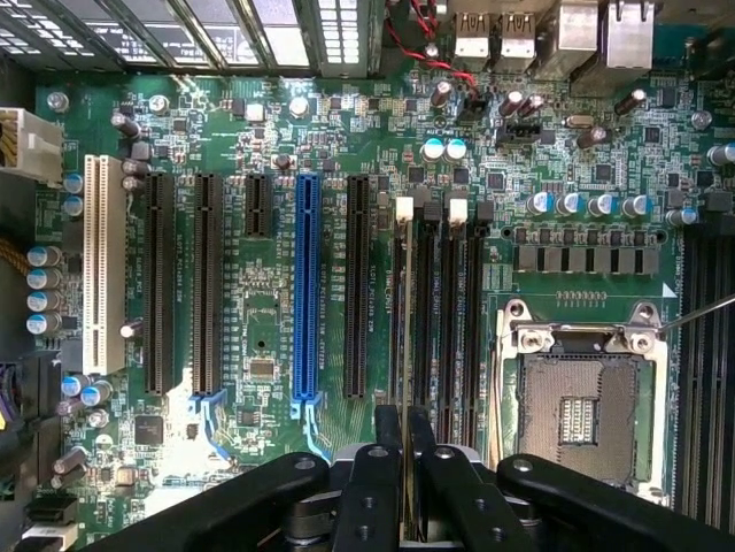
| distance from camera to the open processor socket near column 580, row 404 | 191 millimeters. |
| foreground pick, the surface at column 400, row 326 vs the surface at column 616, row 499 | The surface at column 616, row 499. |
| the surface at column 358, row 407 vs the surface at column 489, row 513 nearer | The surface at column 489, row 513. |
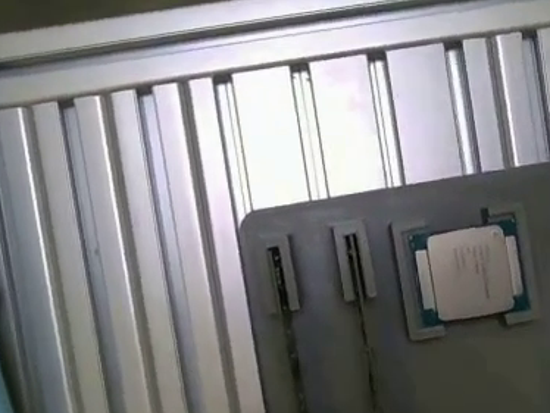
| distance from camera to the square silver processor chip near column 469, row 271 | 268 millimeters. |
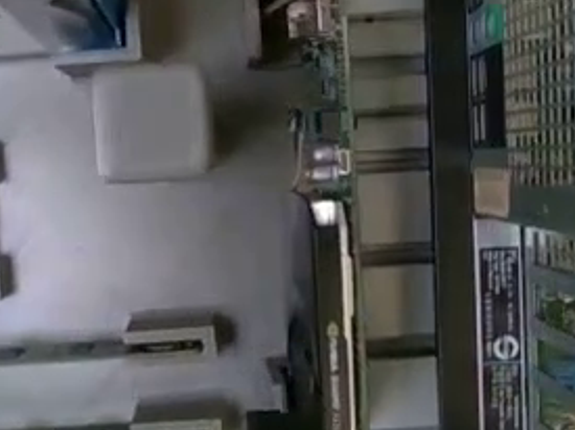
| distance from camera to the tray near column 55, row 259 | 332 millimeters. |
